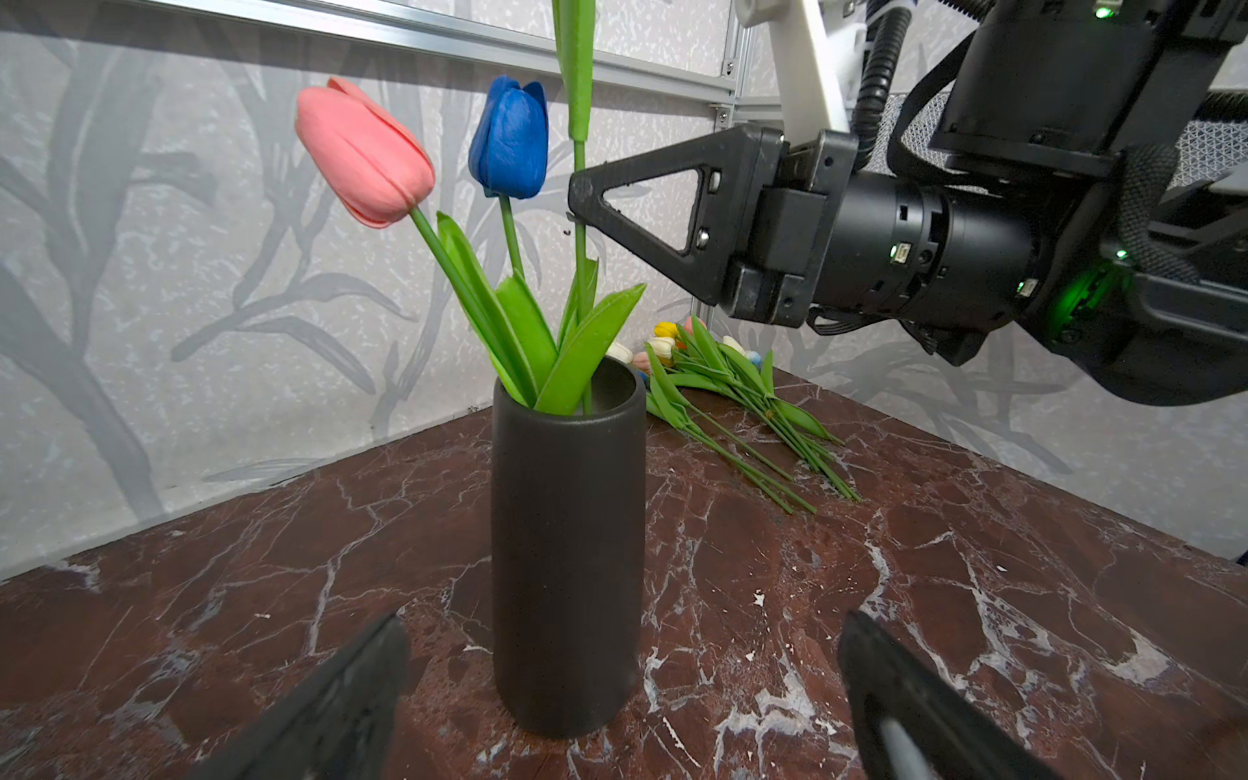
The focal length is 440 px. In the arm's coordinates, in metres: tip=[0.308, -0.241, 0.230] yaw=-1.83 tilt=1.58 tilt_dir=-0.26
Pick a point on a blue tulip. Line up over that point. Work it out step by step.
Blue tulip: pixel (513, 131)
Spot straight below the gripper: below the picture
Gap right in the picture ≈ -0.045 m
Gap up in the picture ≈ 0.140 m
Picture right, in the arm's axes = (cos(yaw), sin(yaw)) = (cos(-1.83), sin(-1.83)) = (-0.256, -0.967)
Picture up, in the arm's axes = (-sin(yaw), cos(yaw)) = (0.967, -0.256)
Move = gap right × picture right + gap up × picture up = -0.045 × (-0.256, -0.967) + 0.140 × (0.967, -0.256) = (0.147, 0.008) m
New position = tip + move = (0.308, -0.241) + (0.147, 0.008) = (0.455, -0.233) m
Length of the move = √(0.147² + 0.008²) = 0.147 m
Already lined up (within 0.02 m)? 0.147 ≥ 0.02, so no
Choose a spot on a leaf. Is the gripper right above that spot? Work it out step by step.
Leaf: pixel (587, 345)
Spot straight below the gripper: below the picture
Gap right in the picture ≈ -0.012 m
Gap up in the picture ≈ 0.109 m
Picture right, in the arm's axes = (cos(yaw), sin(yaw)) = (cos(-1.83), sin(-1.83)) = (-0.256, -0.967)
Picture up, in the arm's axes = (-sin(yaw), cos(yaw)) = (0.967, -0.256)
Move = gap right × picture right + gap up × picture up = -0.012 × (-0.256, -0.967) + 0.109 × (0.967, -0.256) = (0.108, -0.016) m
New position = tip + move = (0.308, -0.241) + (0.108, -0.016) = (0.416, -0.257) m
Length of the move = √(0.108² + (-0.016)²) = 0.109 m
Lined up (within 0.02 m)? 0.109 ≥ 0.02, so no
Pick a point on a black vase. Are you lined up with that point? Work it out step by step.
Black vase: pixel (569, 464)
Spot straight below the gripper: below the picture
Gap right in the picture ≈ -0.019 m
Gap up in the picture ≈ 0.094 m
Picture right, in the arm's axes = (cos(yaw), sin(yaw)) = (cos(-1.83), sin(-1.83)) = (-0.256, -0.967)
Picture up, in the arm's axes = (-sin(yaw), cos(yaw)) = (0.967, -0.256)
Move = gap right × picture right + gap up × picture up = -0.019 × (-0.256, -0.967) + 0.094 × (0.967, -0.256) = (0.096, -0.006) m
New position = tip + move = (0.308, -0.241) + (0.096, -0.006) = (0.404, -0.247) m
Length of the move = √(0.096² + (-0.006)²) = 0.096 m
Lined up (within 0.02 m)? 0.096 ≥ 0.02, so no
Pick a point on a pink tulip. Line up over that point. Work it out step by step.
Pink tulip: pixel (370, 158)
Spot straight below the gripper: below the picture
Gap right in the picture ≈ -0.089 m
Gap up in the picture ≈ 0.108 m
Picture right, in the arm's axes = (cos(yaw), sin(yaw)) = (cos(-1.83), sin(-1.83)) = (-0.256, -0.967)
Picture up, in the arm's axes = (-sin(yaw), cos(yaw)) = (0.967, -0.256)
Move = gap right × picture right + gap up × picture up = -0.089 × (-0.256, -0.967) + 0.108 × (0.967, -0.256) = (0.127, 0.058) m
New position = tip + move = (0.308, -0.241) + (0.127, 0.058) = (0.435, -0.183) m
Length of the move = √(0.127² + 0.058²) = 0.140 m
Already lined up (within 0.02 m)? 0.140 ≥ 0.02, so no
